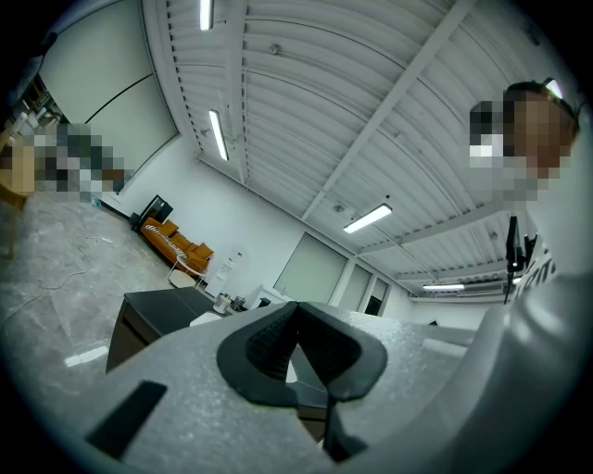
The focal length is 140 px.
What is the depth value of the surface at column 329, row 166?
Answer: 215.4cm
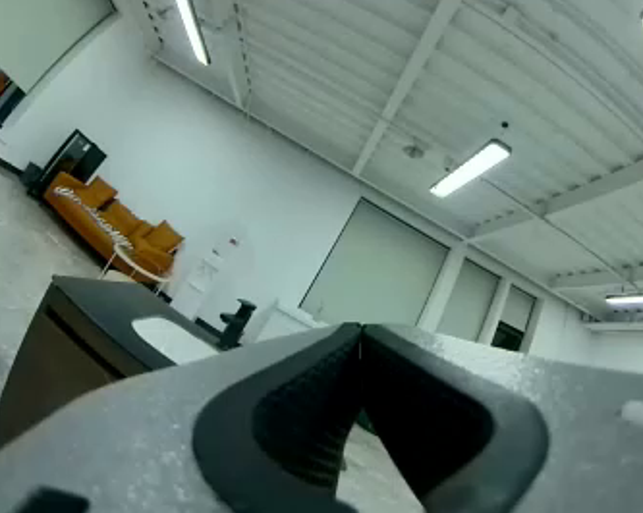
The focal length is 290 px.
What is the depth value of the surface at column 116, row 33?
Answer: 304.4cm
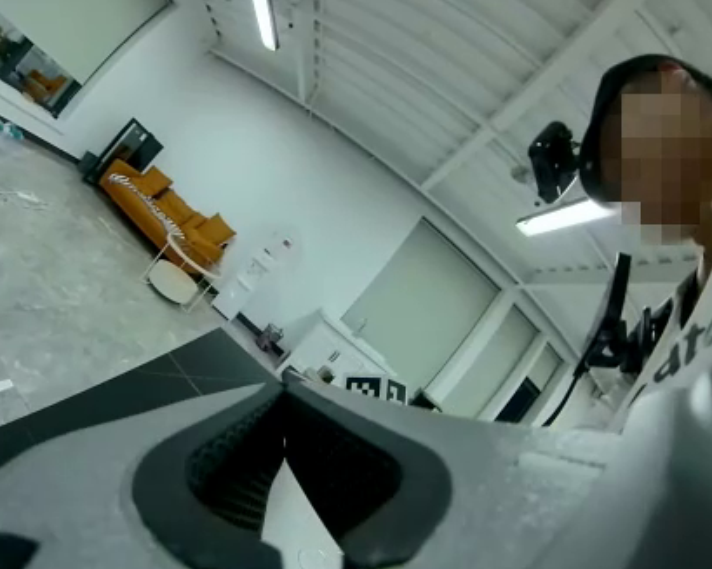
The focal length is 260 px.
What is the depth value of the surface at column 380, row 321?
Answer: 351.7cm
